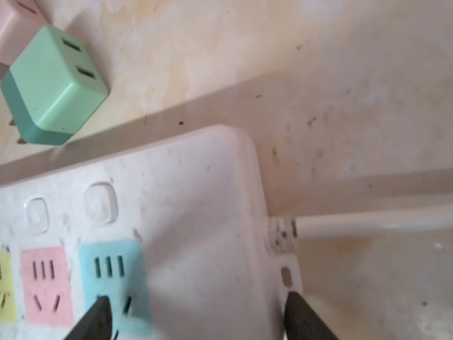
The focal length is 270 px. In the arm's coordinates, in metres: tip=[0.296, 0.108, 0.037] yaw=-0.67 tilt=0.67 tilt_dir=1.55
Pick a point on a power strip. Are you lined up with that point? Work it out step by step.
Power strip: pixel (140, 227)
Where the gripper would land if lowered vertically: (191, 313)
Offset right in the picture ≈ -0.018 m
Offset up in the picture ≈ 0.028 m
Picture right, in the arm's axes = (cos(yaw), sin(yaw)) = (cos(-0.67), sin(-0.67)) = (0.784, -0.621)
Picture up, in the arm's axes = (-sin(yaw), cos(yaw)) = (0.621, 0.784)
Move = offset right × picture right + offset up × picture up = -0.018 × (0.784, -0.621) + 0.028 × (0.621, 0.784) = (0.003, 0.033) m
New position = tip + move = (0.296, 0.108) + (0.003, 0.033) = (0.299, 0.141) m
Distance to move = √(0.003² + 0.033²) = 0.033 m
Lined up (within 0.02 m)? 0.033 ≥ 0.02, so no
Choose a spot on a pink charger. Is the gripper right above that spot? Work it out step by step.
Pink charger: pixel (1, 20)
Where the gripper would land if lowered vertically: (191, 313)
Offset right in the picture ≈ -0.114 m
Offset up in the picture ≈ 0.126 m
Picture right, in the arm's axes = (cos(yaw), sin(yaw)) = (cos(-0.67), sin(-0.67)) = (0.784, -0.621)
Picture up, in the arm's axes = (-sin(yaw), cos(yaw)) = (0.621, 0.784)
Move = offset right × picture right + offset up × picture up = -0.114 × (0.784, -0.621) + 0.126 × (0.621, 0.784) = (-0.011, 0.170) m
New position = tip + move = (0.296, 0.108) + (-0.011, 0.170) = (0.285, 0.278) m
Distance to move = √((-0.011)² + 0.170²) = 0.170 m
Lined up (within 0.02 m)? 0.170 ≥ 0.02, so no
